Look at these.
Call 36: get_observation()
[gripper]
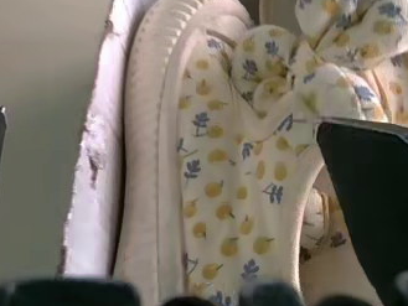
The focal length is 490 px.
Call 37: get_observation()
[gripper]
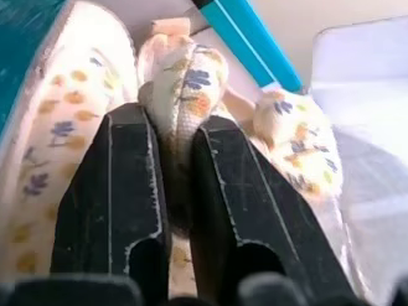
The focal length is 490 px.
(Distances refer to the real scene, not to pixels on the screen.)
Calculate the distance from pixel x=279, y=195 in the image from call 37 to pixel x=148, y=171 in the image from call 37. 0.019 m
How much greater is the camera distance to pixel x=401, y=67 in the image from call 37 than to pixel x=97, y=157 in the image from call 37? 0.206 m
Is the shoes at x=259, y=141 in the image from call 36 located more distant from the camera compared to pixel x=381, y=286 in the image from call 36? yes
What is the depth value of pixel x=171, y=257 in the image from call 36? 0.193 m
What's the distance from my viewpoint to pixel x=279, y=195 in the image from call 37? 0.075 m
